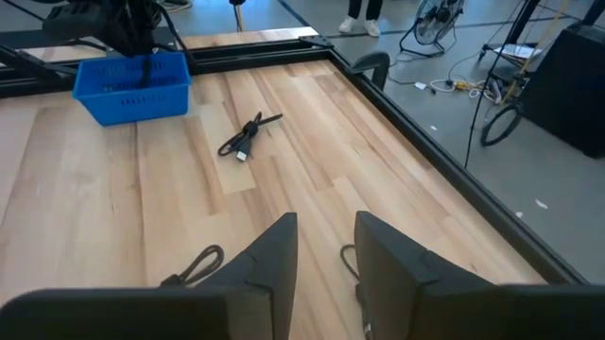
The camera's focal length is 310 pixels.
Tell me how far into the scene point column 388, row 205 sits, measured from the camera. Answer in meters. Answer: 0.383
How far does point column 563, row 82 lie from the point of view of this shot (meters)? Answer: 1.852
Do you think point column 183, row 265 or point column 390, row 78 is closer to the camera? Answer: point column 183, row 265
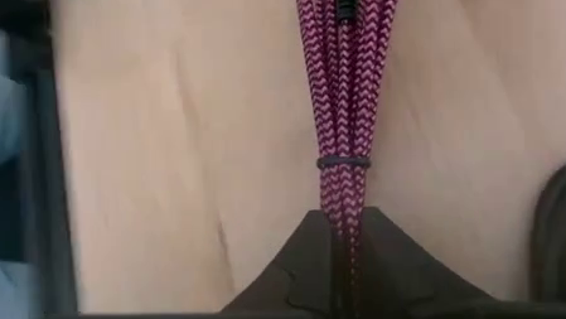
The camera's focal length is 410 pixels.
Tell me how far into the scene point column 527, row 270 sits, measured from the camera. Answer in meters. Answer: 0.105
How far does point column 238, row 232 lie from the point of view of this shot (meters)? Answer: 0.132
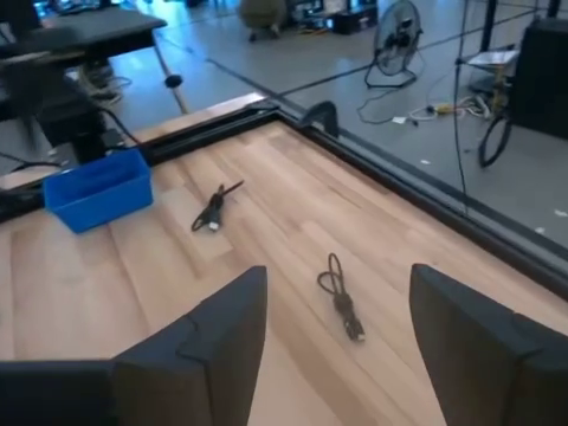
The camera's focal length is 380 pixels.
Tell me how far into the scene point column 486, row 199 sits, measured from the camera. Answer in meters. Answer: 1.823
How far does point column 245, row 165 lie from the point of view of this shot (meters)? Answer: 0.705
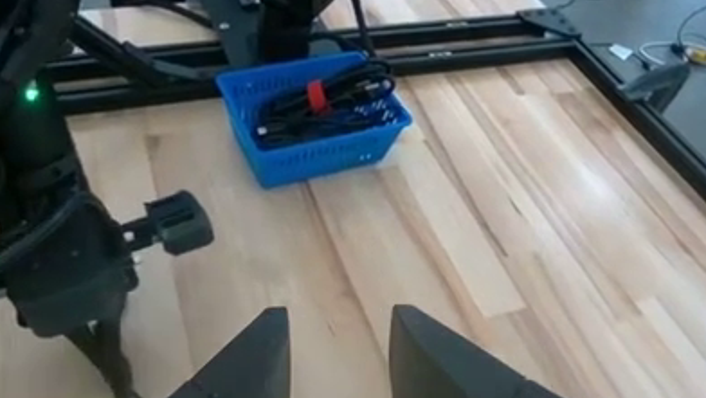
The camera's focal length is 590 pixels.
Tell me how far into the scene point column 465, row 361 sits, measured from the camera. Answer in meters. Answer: 0.082
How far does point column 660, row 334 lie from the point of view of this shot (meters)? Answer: 0.499
